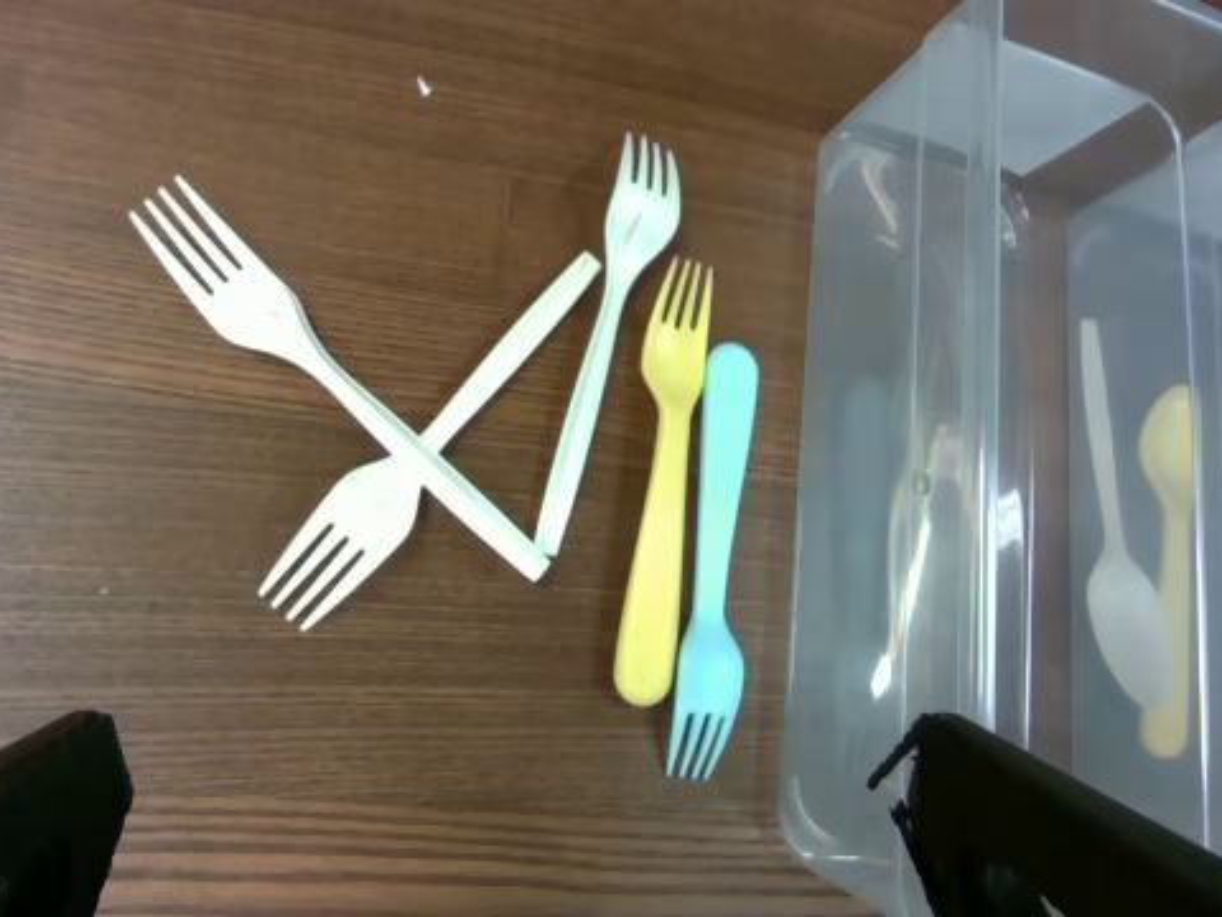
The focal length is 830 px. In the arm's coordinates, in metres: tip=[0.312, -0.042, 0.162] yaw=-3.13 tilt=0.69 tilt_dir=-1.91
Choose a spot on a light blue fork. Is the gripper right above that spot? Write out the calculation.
Light blue fork: pixel (709, 658)
Going straight down, the gripper lands at: (363, 663)
Offset right in the picture ≈ 0.118 m
Offset up in the picture ≈ 0.002 m
Picture right, in the arm's axes = (cos(yaw), sin(yaw)) = (cos(-3.13), sin(-3.13)) = (-1.000, -0.012)
Picture up, in the arm's axes = (-sin(yaw), cos(yaw)) = (0.012, -1.000)
Move = offset right * picture right + offset up * picture up = 0.118 * (-1.000, -0.012) + 0.002 * (0.012, -1.000) = (-0.118, -0.003) m
New position = tip + move = (0.312, -0.042) + (-0.118, -0.003) = (0.194, -0.045) m
Distance to move = sqrt((-0.118)^2 + (-0.003)^2) = 0.118 m
Lined up (within 0.02 m)? 0.118 >= 0.02, so no
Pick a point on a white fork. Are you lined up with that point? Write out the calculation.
White fork: pixel (240, 294)
Going straight down, the gripper lands at: (363, 663)
Offset right in the picture ≈ -0.045 m
Offset up in the picture ≈ 0.116 m
Picture right, in the arm's axes = (cos(yaw), sin(yaw)) = (cos(-3.13), sin(-3.13)) = (-1.000, -0.012)
Picture up, in the arm's axes = (-sin(yaw), cos(yaw)) = (0.012, -1.000)
Move = offset right * picture right + offset up * picture up = -0.045 * (-1.000, -0.012) + 0.116 * (0.012, -1.000) = (0.046, -0.115) m
New position = tip + move = (0.312, -0.042) + (0.046, -0.115) = (0.358, -0.157) m
Distance to move = sqrt(0.046^2 + (-0.115)^2) = 0.124 m
Lined up (within 0.02 m)? 0.124 >= 0.02, so no
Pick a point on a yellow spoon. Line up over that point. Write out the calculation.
Yellow spoon: pixel (1167, 431)
Going straight down, the gripper lands at: (363, 663)
Offset right in the picture ≈ 0.325 m
Offset up in the picture ≈ 0.094 m
Picture right, in the arm's axes = (cos(yaw), sin(yaw)) = (cos(-3.13), sin(-3.13)) = (-1.000, -0.012)
Picture up, in the arm's axes = (-sin(yaw), cos(yaw)) = (0.012, -1.000)
Move = offset right * picture right + offset up * picture up = 0.325 * (-1.000, -0.012) + 0.094 * (0.012, -1.000) = (-0.324, -0.098) m
New position = tip + move = (0.312, -0.042) + (-0.324, -0.098) = (-0.012, -0.140) m
Distance to move = sqrt((-0.324)^2 + (-0.098)^2) = 0.338 m
Already lined up (within 0.02 m)? 0.338 >= 0.02, so no
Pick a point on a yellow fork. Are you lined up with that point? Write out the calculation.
Yellow fork: pixel (681, 319)
Going straight down, the gripper lands at: (363, 663)
Offset right in the picture ≈ 0.111 m
Offset up in the picture ≈ 0.126 m
Picture right, in the arm's axes = (cos(yaw), sin(yaw)) = (cos(-3.13), sin(-3.13)) = (-1.000, -0.012)
Picture up, in the arm's axes = (-sin(yaw), cos(yaw)) = (0.012, -1.000)
Move = offset right * picture right + offset up * picture up = 0.111 * (-1.000, -0.012) + 0.126 * (0.012, -1.000) = (-0.109, -0.127) m
New position = tip + move = (0.312, -0.042) + (-0.109, -0.127) = (0.203, -0.169) m
Distance to move = sqrt((-0.109)^2 + (-0.127)^2) = 0.167 m
Lined up (within 0.02 m)? 0.167 >= 0.02, so no
